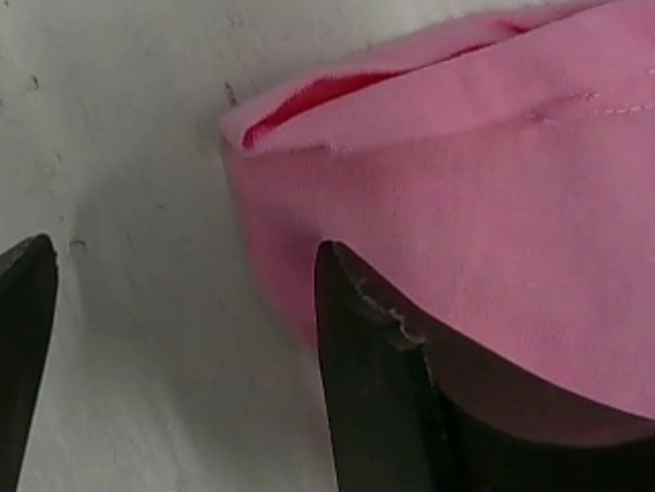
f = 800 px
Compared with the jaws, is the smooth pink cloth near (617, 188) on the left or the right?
right

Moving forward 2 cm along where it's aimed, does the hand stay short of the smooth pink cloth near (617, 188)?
No.

